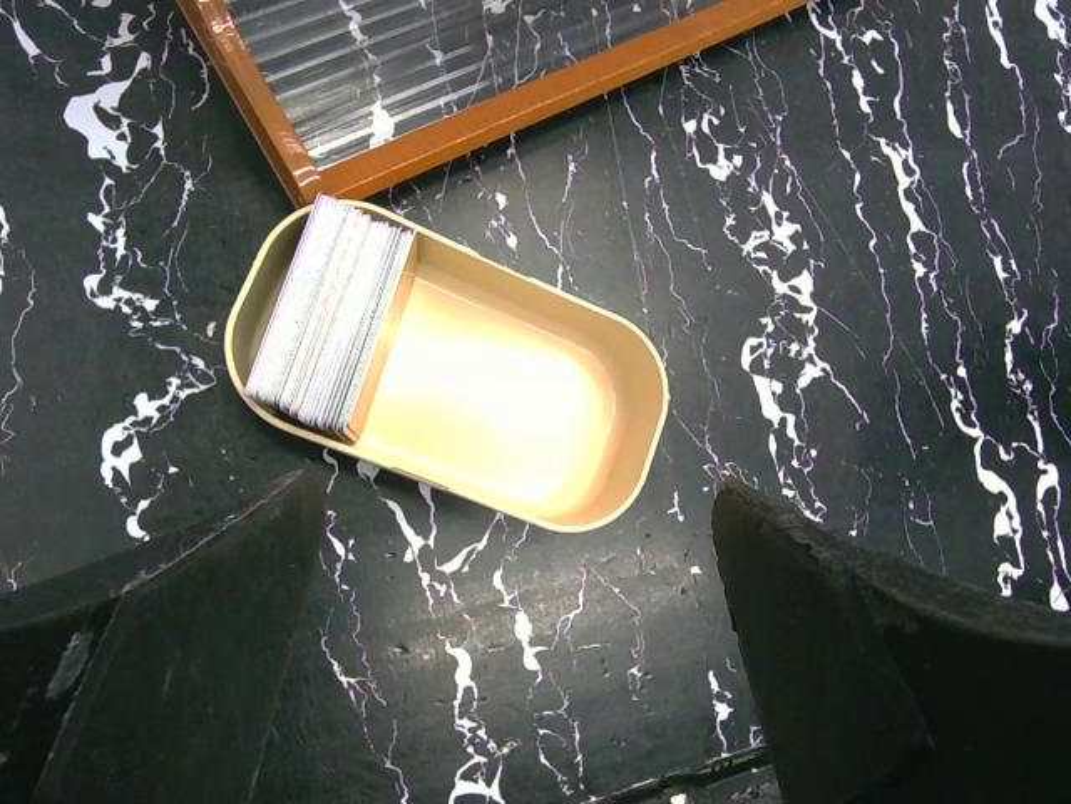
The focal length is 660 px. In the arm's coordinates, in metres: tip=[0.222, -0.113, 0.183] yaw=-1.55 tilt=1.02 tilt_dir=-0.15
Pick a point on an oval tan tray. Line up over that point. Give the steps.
Oval tan tray: at (514, 397)
Going straight down, the gripper lands at: (434, 489)
Offset right in the image ≈ 0.042 m
Offset up in the image ≈ 0.045 m
Image right, in the arm's axes = (cos(yaw), sin(yaw)) = (cos(-1.55), sin(-1.55)) = (0.021, -1.000)
Image up, in the arm's axes = (-sin(yaw), cos(yaw)) = (1.000, 0.021)
Move = offset right · image right + offset up · image up = 0.042 · (0.021, -1.000) + 0.045 · (1.000, 0.021) = (0.046, -0.041) m
New position = tip + move = (0.222, -0.113) + (0.046, -0.041) = (0.268, -0.154) m
Length of the move = √(0.046² + (-0.041)²) = 0.062 m
Lined up already (within 0.02 m)? 0.062 ≥ 0.02, so no
